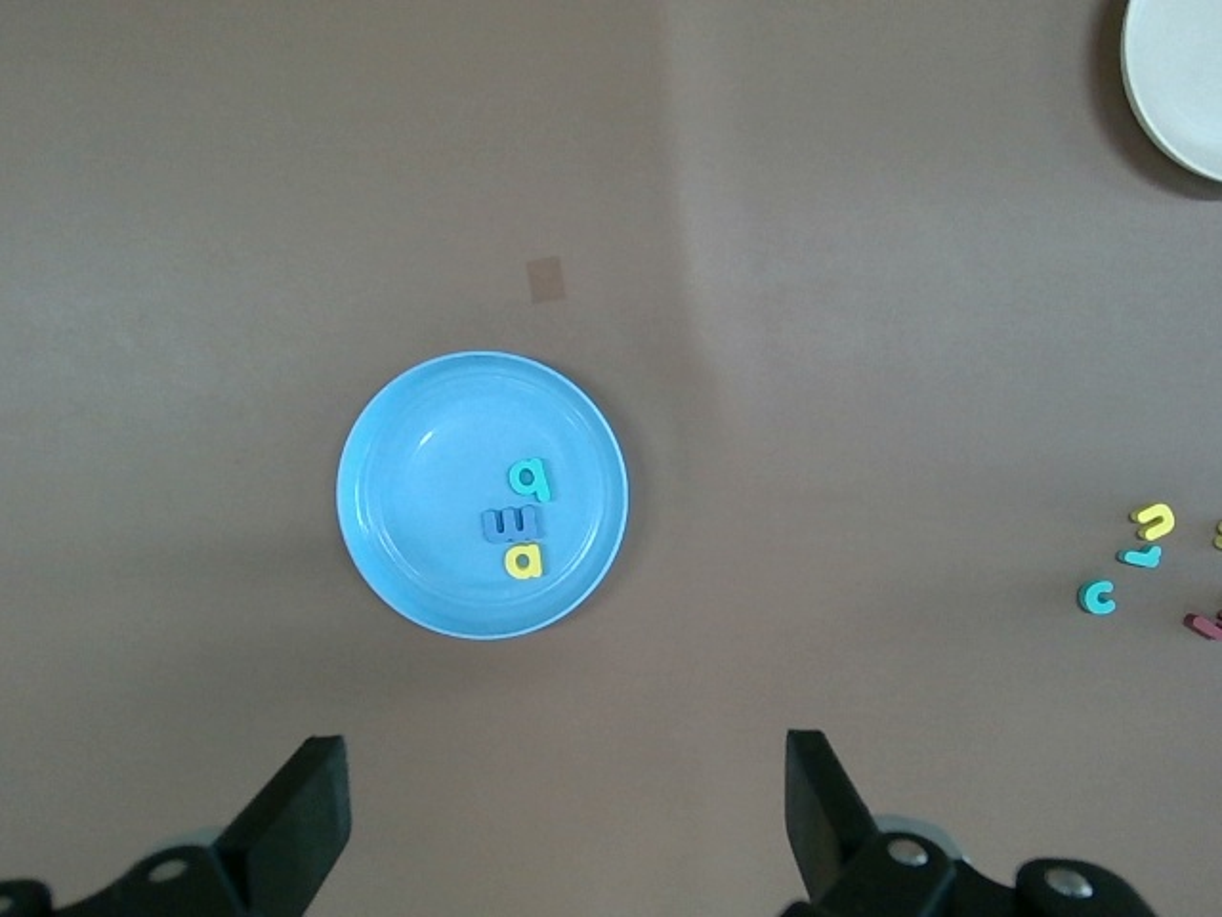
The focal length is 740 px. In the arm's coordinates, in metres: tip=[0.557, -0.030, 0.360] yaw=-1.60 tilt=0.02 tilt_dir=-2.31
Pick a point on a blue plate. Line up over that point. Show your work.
Blue plate: at (482, 491)
Going straight down, the gripper lands at: (596, 505)
Offset right in the picture: about -0.081 m
Offset up in the picture: about 0.011 m
Picture right, in the arm's axes = (cos(yaw), sin(yaw)) = (cos(-1.60), sin(-1.60)) = (-0.029, -1.000)
Picture up, in the arm's axes = (-sin(yaw), cos(yaw)) = (1.000, -0.029)
Move = offset right * picture right + offset up * picture up = -0.081 * (-0.029, -1.000) + 0.011 * (1.000, -0.029) = (0.013, 0.081) m
Goal = tip + move = (0.557, -0.030) + (0.013, 0.081) = (0.570, 0.051) m
Length of the move = sqrt(0.013^2 + 0.081^2) = 0.082 m
Lined up before the move (within 0.02 m)? 0.082 >= 0.02, so no
